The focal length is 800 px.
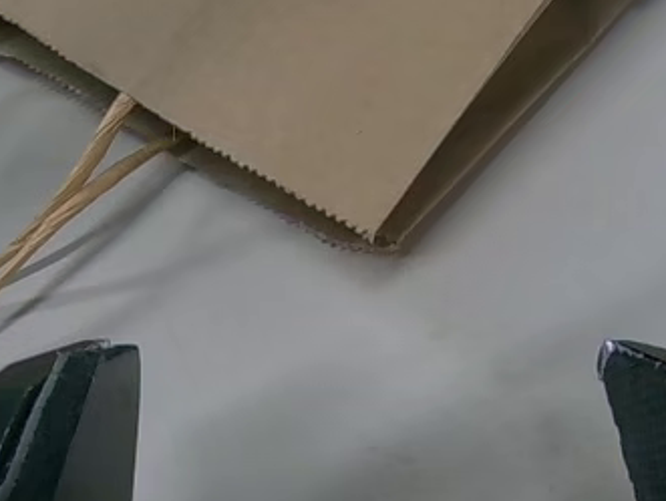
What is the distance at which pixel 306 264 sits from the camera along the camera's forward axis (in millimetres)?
152

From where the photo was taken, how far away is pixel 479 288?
14.6cm

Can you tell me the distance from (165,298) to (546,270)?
0.071 m

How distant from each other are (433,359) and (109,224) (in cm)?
7.1

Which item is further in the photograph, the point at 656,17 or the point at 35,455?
the point at 656,17

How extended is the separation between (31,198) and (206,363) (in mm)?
59

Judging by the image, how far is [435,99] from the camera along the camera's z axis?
13.7 cm

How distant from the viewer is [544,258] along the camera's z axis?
0.148m

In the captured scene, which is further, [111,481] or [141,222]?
[141,222]

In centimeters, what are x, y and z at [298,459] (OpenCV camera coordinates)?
(-0.6, 3.4, 12.9)

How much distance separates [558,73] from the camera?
17.4 centimetres

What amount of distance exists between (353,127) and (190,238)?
0.135 ft

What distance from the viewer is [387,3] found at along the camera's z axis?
0.146m

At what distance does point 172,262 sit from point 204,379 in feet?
0.089

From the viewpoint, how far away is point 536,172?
0.526ft

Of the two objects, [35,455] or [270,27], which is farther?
[270,27]

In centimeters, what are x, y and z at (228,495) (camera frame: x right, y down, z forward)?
(-1.7, 4.0, 12.5)

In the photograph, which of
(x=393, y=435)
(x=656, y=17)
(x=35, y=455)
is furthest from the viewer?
(x=656, y=17)

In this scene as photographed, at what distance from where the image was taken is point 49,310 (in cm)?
14.9

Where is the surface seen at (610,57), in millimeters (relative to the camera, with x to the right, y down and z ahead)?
(60, -41, 177)

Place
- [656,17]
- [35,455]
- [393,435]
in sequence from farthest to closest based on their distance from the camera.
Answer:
[656,17], [393,435], [35,455]

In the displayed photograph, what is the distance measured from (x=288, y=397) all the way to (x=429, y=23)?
7.0 centimetres

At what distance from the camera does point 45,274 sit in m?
0.155
